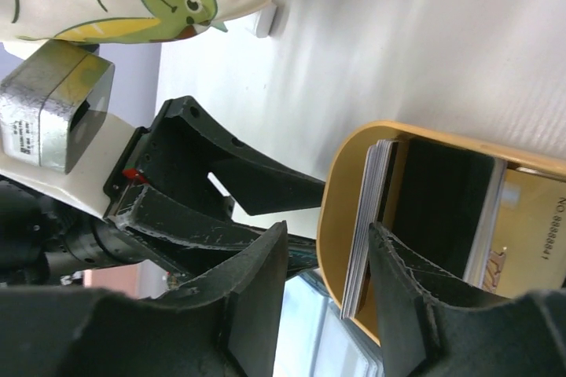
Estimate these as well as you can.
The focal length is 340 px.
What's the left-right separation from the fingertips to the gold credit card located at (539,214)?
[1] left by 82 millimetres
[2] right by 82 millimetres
2
